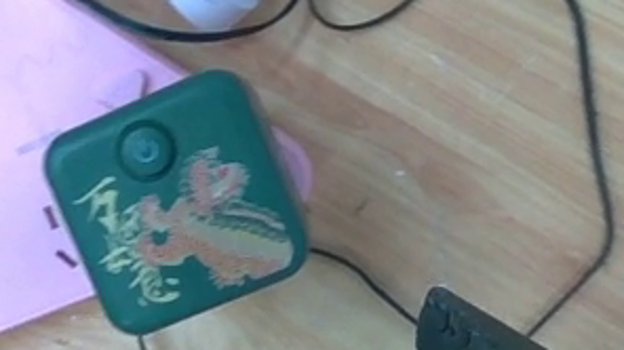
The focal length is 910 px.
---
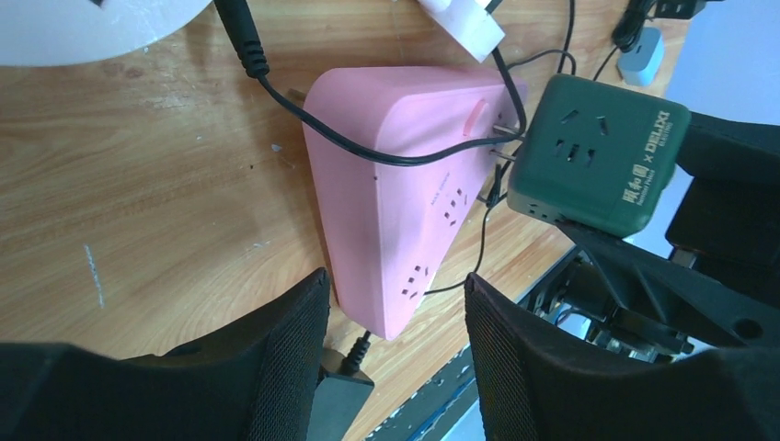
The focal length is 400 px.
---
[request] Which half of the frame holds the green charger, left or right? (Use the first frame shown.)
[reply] left
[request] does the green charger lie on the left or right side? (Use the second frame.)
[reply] right
